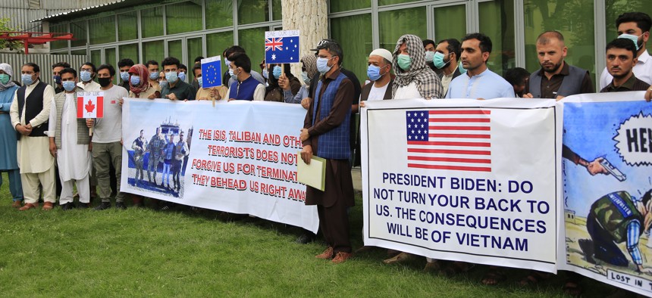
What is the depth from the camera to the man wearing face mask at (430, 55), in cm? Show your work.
Edges: (428, 39), (434, 71)
Actual size across the line of sight ≈ 37.7 cm
Size in the image = √((434 - 428)² + (71 - 39)²) = 33 px
Focal length ≈ 700 px
Depth = focal length · actual size / size in the image = 700 · 37.7 / 33 = 799.7 cm
